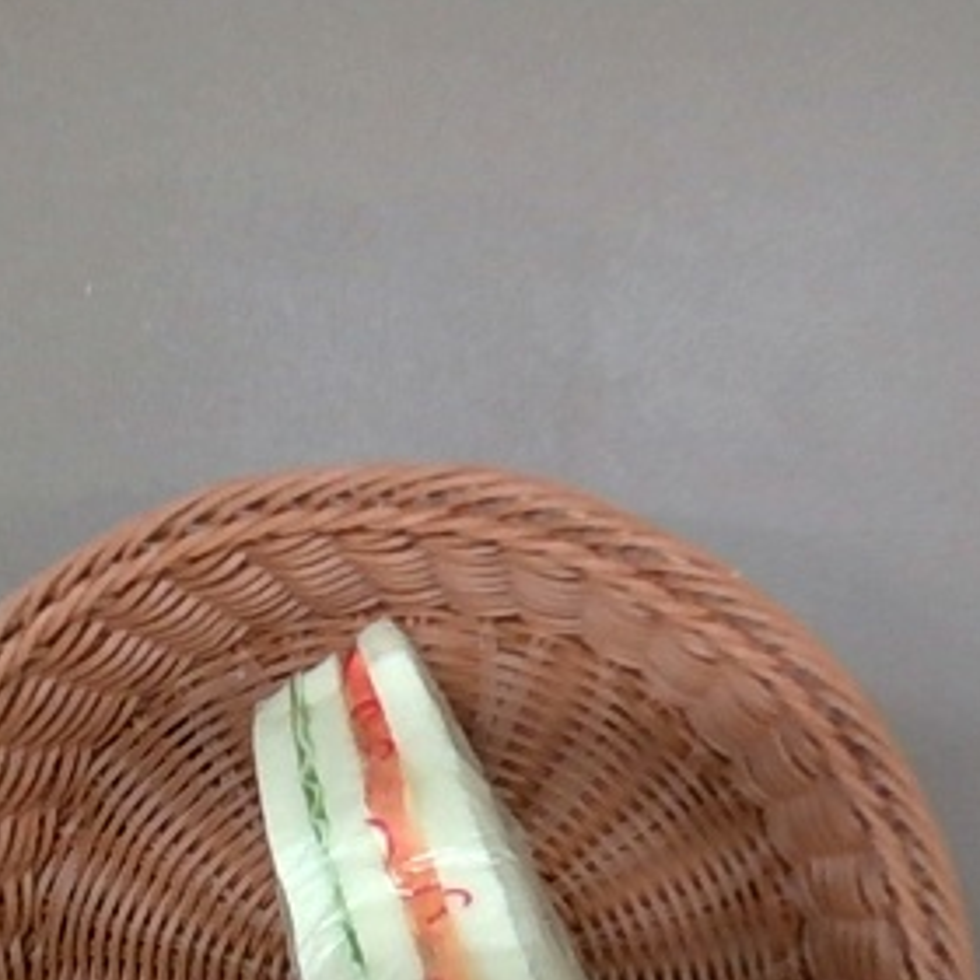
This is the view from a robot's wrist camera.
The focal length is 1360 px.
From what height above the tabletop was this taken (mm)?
It's 382 mm up.
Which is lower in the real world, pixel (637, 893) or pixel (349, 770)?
It's pixel (637, 893).
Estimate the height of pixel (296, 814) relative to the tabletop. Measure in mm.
Its height is 62 mm.
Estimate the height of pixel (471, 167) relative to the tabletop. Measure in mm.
It's 0 mm up.
